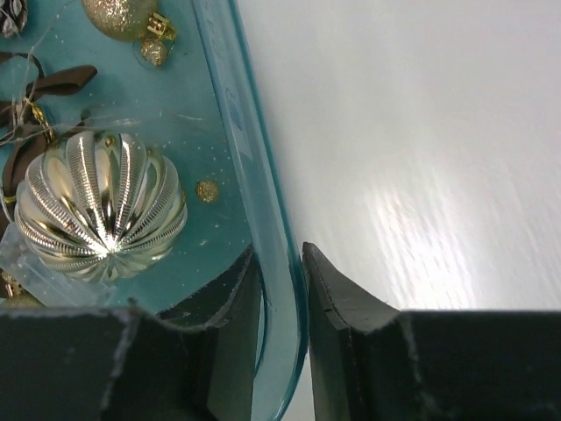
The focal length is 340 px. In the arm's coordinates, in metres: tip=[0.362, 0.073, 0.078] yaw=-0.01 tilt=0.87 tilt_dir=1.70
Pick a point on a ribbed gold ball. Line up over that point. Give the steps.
Ribbed gold ball: at (101, 206)
Going straight down, the gripper lands at: (299, 237)
Error right in the picture: about -0.081 m
Error up in the picture: about 0.020 m
Picture right, in the arm's axes = (cos(yaw), sin(yaw)) = (cos(-0.01), sin(-0.01)) = (1.000, -0.010)
Picture up, in the arm's axes = (-sin(yaw), cos(yaw)) = (0.010, 1.000)
Move = error right * picture right + error up * picture up = -0.081 * (1.000, -0.010) + 0.020 * (0.010, 1.000) = (-0.081, 0.021) m
Target = tip + move = (0.362, 0.073) + (-0.081, 0.021) = (0.281, 0.094) m
Distance to move = sqrt((-0.081)^2 + 0.021^2) = 0.084 m
Lined up already (within 0.02 m)? 0.084 >= 0.02, so no
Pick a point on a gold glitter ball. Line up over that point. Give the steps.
Gold glitter ball: at (123, 16)
Going straight down, the gripper lands at: (299, 237)
Error right in the picture: about -0.090 m
Error up in the picture: about 0.123 m
Picture right, in the arm's axes = (cos(yaw), sin(yaw)) = (cos(-0.01), sin(-0.01)) = (1.000, -0.010)
Picture up, in the arm's axes = (-sin(yaw), cos(yaw)) = (0.010, 1.000)
Move = error right * picture right + error up * picture up = -0.090 * (1.000, -0.010) + 0.123 * (0.010, 1.000) = (-0.089, 0.124) m
Target = tip + move = (0.362, 0.073) + (-0.089, 0.124) = (0.273, 0.197) m
Distance to move = sqrt((-0.089)^2 + 0.124^2) = 0.153 m
Lined up already (within 0.02 m)? 0.153 >= 0.02, so no
